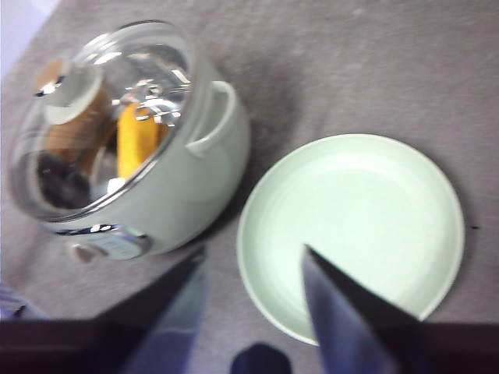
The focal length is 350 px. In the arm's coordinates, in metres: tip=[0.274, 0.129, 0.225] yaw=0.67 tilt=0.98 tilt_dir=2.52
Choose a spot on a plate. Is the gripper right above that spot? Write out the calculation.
Plate: at (362, 198)
Where the gripper would land: (346, 339)
Error right in the image ≈ 0.035 m
Error up in the image ≈ 0.124 m
Image right, in the arm's axes = (cos(yaw), sin(yaw)) = (cos(0.67), sin(0.67)) = (0.784, 0.621)
Image up, in the arm's axes = (-sin(yaw), cos(yaw)) = (-0.621, 0.784)
Move = error right × image right + error up × image up = 0.035 × (0.784, 0.621) + 0.124 × (-0.621, 0.784) = (-0.050, 0.119) m
Target = tip + move = (0.274, 0.129) + (-0.050, 0.119) = (0.224, 0.248) m
Length of the move = √((-0.050)² + 0.119²) = 0.129 m
Lined up (within 0.02 m)? 0.129 ≥ 0.02, so no
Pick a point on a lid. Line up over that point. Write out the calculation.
Lid: at (104, 116)
Where the gripper would land: (346, 339)
Error right in the image ≈ -0.247 m
Error up in the image ≈ 0.253 m
Image right, in the arm's axes = (cos(yaw), sin(yaw)) = (cos(0.67), sin(0.67)) = (0.784, 0.621)
Image up, in the arm's axes = (-sin(yaw), cos(yaw)) = (-0.621, 0.784)
Move = error right × image right + error up × image up = -0.247 × (0.784, 0.621) + 0.253 × (-0.621, 0.784) = (-0.351, 0.045) m
Target = tip + move = (0.274, 0.129) + (-0.351, 0.045) = (-0.077, 0.174) m
Length of the move = √((-0.351)² + 0.045²) = 0.354 m
Already lined up (within 0.02 m)? 0.354 ≥ 0.02, so no
